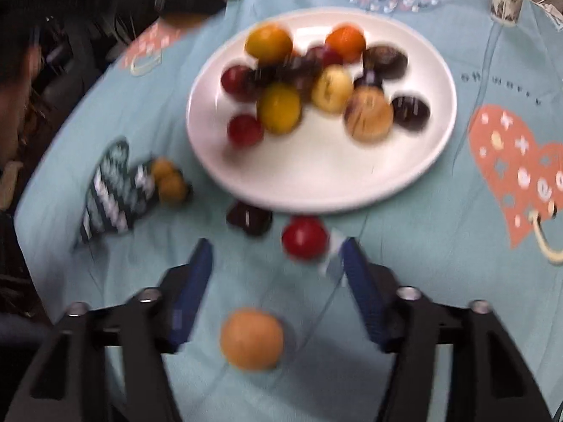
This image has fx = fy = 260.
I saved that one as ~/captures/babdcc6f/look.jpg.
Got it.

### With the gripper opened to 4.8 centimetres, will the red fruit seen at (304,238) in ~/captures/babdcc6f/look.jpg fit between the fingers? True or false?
True

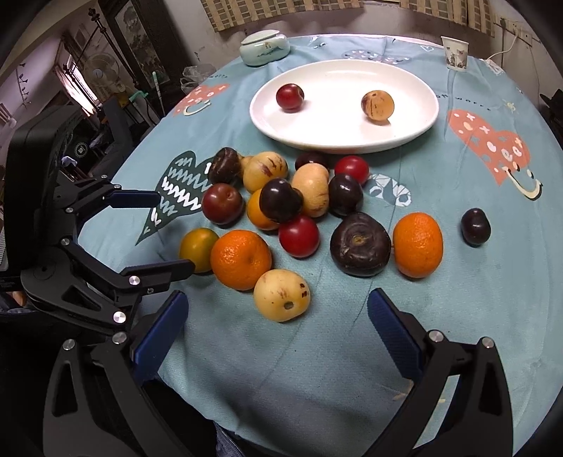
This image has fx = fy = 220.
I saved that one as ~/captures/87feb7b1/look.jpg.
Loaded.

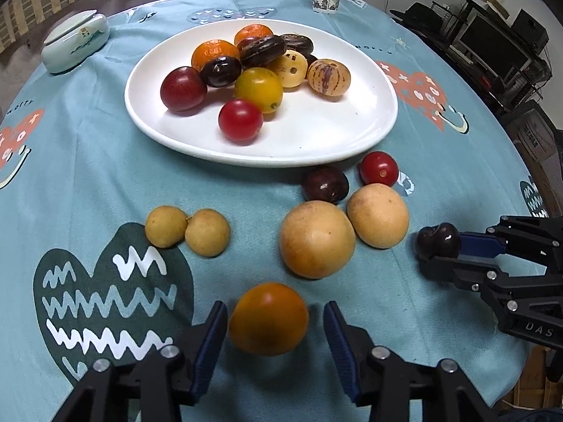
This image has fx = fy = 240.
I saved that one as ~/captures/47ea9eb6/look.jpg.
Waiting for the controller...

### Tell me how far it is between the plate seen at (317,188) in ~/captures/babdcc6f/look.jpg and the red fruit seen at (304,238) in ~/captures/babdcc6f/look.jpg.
4.6 centimetres

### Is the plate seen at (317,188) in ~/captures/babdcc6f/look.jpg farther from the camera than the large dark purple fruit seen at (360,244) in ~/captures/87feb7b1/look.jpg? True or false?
True

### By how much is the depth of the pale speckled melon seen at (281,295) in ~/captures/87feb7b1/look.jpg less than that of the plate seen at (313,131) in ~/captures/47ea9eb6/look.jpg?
4.9 centimetres

